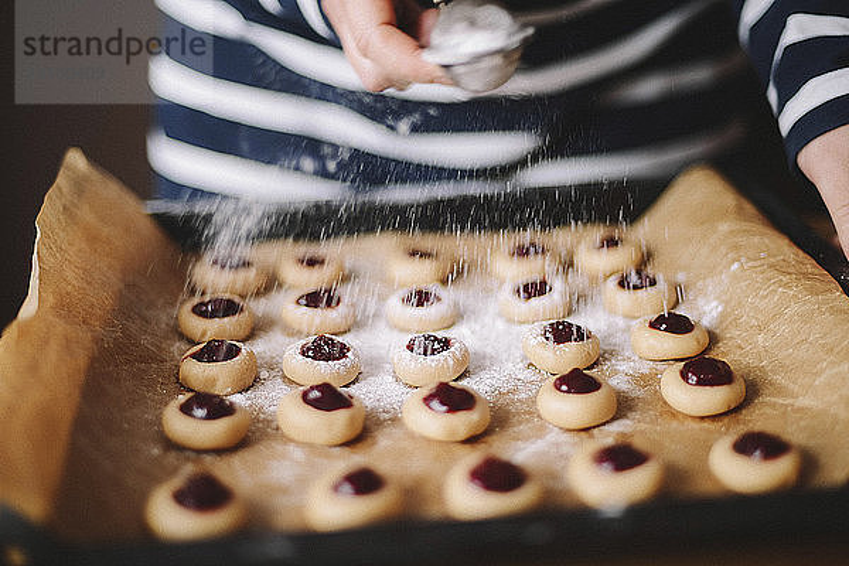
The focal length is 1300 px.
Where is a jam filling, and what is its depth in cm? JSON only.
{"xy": [497, 476], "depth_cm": 54.7}
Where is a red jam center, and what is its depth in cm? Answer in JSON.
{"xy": [203, 493], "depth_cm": 53.6}
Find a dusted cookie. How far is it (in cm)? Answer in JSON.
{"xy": [194, 508], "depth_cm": 53.2}
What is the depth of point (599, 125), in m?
0.782
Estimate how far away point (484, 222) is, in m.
0.787
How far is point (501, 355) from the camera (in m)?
0.690
